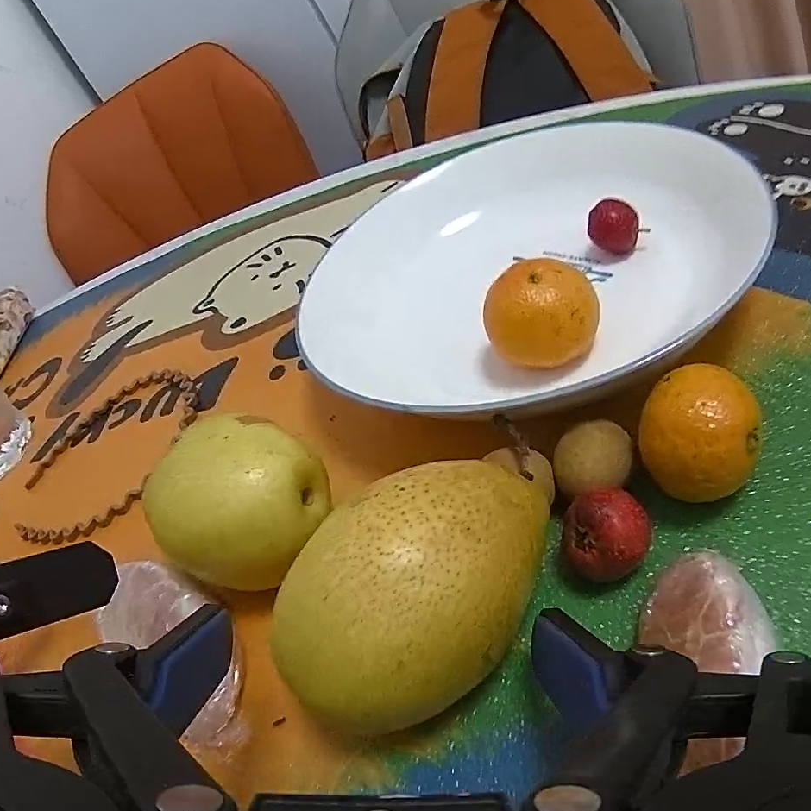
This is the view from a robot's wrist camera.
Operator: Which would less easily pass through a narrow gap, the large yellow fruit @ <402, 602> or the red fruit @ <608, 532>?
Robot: the large yellow fruit
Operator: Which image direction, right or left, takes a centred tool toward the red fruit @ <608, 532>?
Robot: right
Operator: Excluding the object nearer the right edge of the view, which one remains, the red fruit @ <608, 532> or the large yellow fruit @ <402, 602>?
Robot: the large yellow fruit
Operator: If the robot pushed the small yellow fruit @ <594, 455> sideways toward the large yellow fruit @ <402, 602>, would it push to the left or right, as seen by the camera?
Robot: left
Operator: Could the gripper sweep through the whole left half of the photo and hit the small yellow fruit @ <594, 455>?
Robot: no
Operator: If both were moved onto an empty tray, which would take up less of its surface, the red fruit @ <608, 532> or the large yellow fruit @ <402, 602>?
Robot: the red fruit
